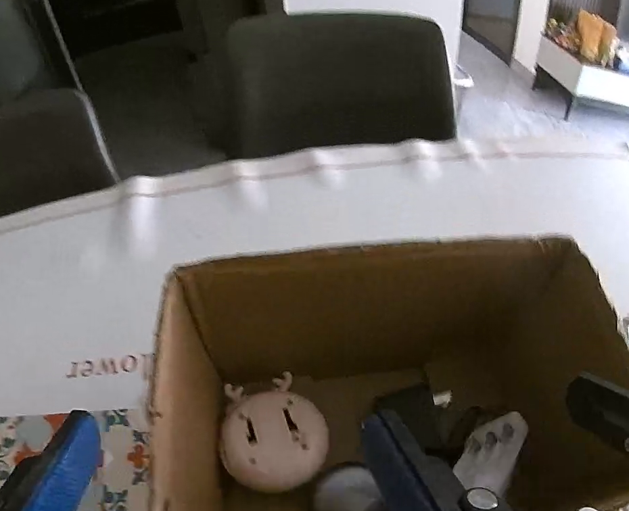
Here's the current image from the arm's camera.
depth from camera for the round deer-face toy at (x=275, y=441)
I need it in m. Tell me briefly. I'd say 0.244 m.
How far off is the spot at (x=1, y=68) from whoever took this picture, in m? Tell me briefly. Roughly 1.071 m.
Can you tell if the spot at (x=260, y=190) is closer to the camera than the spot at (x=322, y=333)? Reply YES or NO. NO
